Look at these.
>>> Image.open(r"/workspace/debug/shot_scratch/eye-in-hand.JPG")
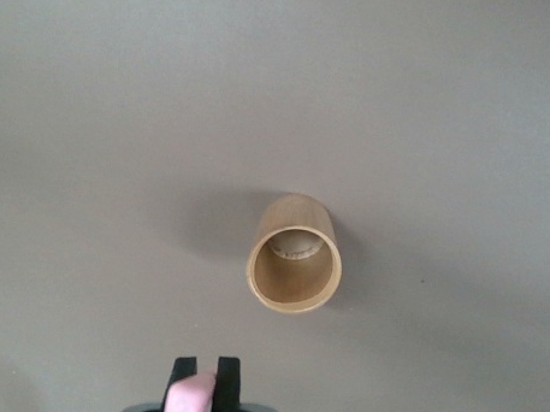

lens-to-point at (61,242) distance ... 54.3 cm
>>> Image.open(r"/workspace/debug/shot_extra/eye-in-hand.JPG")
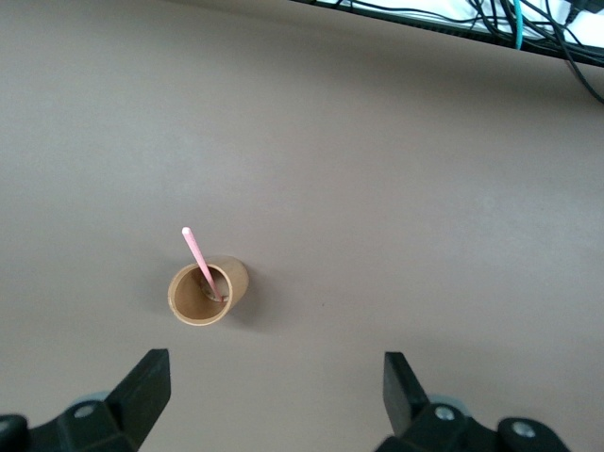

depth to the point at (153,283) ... 58.3 cm
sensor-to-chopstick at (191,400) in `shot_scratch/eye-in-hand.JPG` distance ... 12.3 cm
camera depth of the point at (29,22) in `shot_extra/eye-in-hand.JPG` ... 57.8 cm
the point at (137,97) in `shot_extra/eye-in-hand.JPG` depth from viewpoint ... 57.8 cm
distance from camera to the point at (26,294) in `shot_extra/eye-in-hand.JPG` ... 58.6 cm
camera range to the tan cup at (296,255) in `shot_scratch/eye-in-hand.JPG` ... 50.4 cm
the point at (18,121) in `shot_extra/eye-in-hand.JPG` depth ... 58.1 cm
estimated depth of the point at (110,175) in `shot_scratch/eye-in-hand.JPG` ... 51.8 cm
